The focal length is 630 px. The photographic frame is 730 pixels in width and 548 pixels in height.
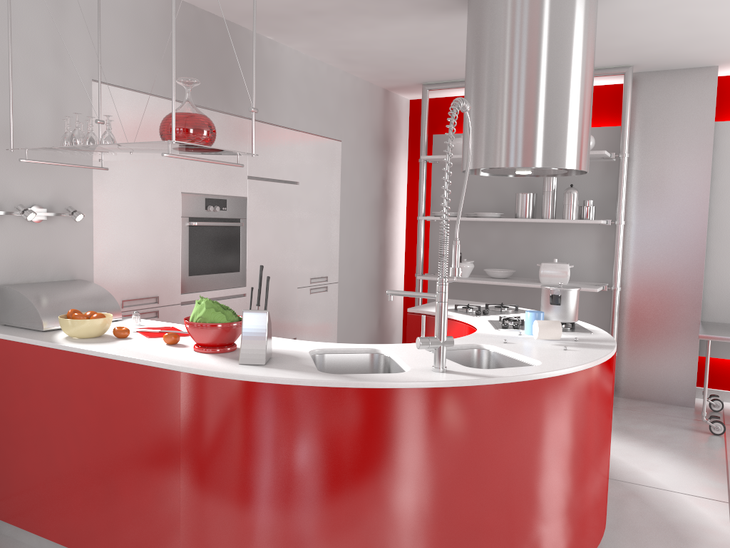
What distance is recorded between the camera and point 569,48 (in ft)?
9.75

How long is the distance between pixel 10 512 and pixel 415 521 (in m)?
1.74

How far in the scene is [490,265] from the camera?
5697 millimetres

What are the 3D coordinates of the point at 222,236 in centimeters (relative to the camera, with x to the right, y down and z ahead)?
(-90, -24, 401)

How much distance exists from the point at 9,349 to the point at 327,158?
2999mm

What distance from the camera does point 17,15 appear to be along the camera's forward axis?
9.06 ft

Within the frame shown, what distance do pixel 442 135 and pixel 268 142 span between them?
2.06m

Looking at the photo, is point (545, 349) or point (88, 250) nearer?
point (545, 349)

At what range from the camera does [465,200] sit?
5.77 metres

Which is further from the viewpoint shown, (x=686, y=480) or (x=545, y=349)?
(x=686, y=480)

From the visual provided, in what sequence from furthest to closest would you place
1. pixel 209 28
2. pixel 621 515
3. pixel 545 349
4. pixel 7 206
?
1. pixel 209 28
2. pixel 621 515
3. pixel 7 206
4. pixel 545 349

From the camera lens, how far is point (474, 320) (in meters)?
3.28

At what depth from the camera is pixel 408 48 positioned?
4.45m

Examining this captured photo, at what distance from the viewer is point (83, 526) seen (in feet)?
7.82

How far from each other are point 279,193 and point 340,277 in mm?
1088

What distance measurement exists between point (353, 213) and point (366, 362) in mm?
3112

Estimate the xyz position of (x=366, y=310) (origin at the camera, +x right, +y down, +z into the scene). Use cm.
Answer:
(2, 33, 578)

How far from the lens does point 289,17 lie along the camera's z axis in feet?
12.6

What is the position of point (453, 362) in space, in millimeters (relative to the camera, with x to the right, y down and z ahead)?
(314, 316, 2251)

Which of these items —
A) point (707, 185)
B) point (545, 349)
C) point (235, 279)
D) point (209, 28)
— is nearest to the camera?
point (545, 349)

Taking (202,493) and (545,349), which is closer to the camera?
(202,493)

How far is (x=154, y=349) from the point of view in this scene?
91.9 inches

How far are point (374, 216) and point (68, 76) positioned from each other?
3.21 meters
